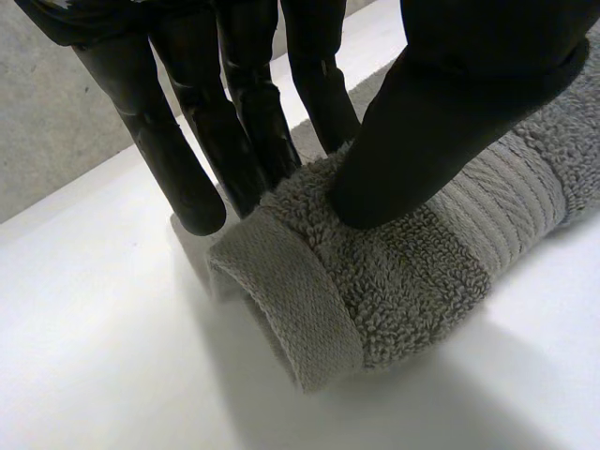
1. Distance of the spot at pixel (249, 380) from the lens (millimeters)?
roughly 270 millimeters
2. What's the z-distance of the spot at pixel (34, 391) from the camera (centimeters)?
roughly 30.4 centimeters
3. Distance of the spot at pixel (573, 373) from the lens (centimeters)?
roughly 21.8 centimeters
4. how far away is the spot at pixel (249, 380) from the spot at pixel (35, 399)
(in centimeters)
roughly 18.4 centimeters
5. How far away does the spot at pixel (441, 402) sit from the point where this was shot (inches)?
roughly 9.0 inches
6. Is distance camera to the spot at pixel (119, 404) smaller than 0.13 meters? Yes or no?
no
